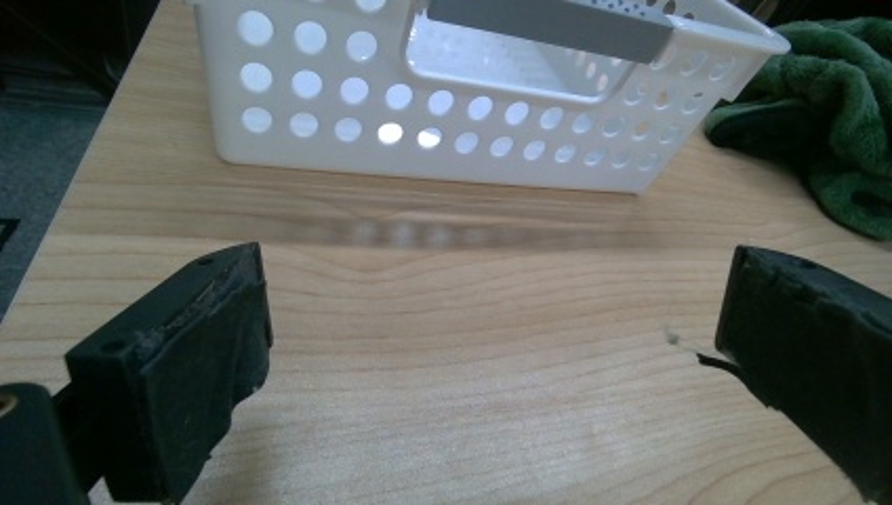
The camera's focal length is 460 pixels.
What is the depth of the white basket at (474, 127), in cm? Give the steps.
Actual size ≈ 19.6 cm
Opposite edges: (211, 96), (733, 96)
Apparent size = 733 − 211 = 522 px
Distance from the camera = focal length × actual size ÷ apparent size = 460 × 19.6 ÷ 522 = 17.3 cm
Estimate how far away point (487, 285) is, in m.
0.16
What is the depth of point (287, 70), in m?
0.14
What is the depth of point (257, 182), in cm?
16.1
